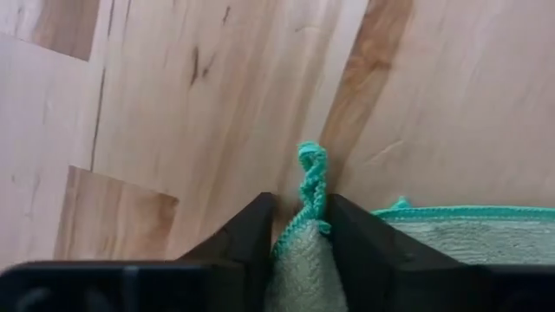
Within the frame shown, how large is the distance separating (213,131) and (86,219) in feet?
0.192

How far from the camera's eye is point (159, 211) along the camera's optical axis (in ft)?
0.328

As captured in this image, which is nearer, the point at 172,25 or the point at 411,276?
the point at 411,276

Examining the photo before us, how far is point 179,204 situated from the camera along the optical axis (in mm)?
99

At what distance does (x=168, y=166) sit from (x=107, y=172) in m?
0.022

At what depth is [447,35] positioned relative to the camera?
3.32 inches

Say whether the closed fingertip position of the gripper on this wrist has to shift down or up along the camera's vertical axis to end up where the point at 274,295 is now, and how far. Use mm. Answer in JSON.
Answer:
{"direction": "down", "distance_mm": 24}

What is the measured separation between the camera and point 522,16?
0.083 metres

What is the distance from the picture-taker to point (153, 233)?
0.102 metres

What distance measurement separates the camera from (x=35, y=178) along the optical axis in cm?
9.8

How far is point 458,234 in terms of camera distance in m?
0.090

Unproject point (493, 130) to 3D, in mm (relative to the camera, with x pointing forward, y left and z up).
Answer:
(90, -70, 9)

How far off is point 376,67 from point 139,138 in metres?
0.081

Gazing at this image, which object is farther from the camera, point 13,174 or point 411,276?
point 13,174

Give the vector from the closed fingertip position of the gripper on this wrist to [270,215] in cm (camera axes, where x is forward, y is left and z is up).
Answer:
(-2.0, 1.3, 0.1)

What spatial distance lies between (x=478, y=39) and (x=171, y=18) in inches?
3.70

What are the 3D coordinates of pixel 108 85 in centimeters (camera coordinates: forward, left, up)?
(9.1, 5.6, 2.4)

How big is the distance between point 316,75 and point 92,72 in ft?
0.237

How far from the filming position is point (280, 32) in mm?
86

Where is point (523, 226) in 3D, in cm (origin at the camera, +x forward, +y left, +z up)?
(9.0, -7.9, -2.2)

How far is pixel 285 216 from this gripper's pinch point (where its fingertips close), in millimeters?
14

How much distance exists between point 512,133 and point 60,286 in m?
0.120

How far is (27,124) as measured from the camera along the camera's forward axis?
94 millimetres

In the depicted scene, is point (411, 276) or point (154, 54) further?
point (154, 54)

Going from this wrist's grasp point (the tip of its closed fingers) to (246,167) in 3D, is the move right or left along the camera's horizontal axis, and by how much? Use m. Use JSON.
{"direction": "left", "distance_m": 0.021}
